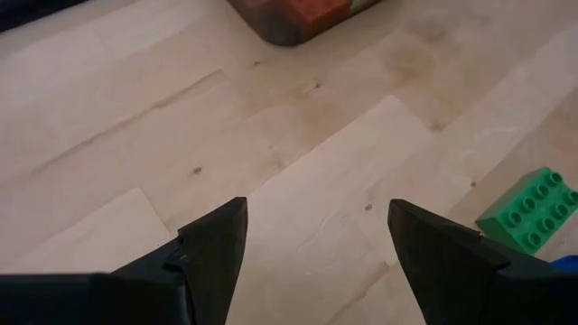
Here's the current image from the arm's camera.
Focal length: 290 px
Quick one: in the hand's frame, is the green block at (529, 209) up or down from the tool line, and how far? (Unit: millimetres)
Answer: The gripper should go 38 millimetres down.
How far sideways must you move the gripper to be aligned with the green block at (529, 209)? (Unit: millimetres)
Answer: Approximately 149 millimetres to the right.
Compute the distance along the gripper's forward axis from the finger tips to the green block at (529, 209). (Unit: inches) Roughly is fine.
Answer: The green block at (529, 209): 3 inches.
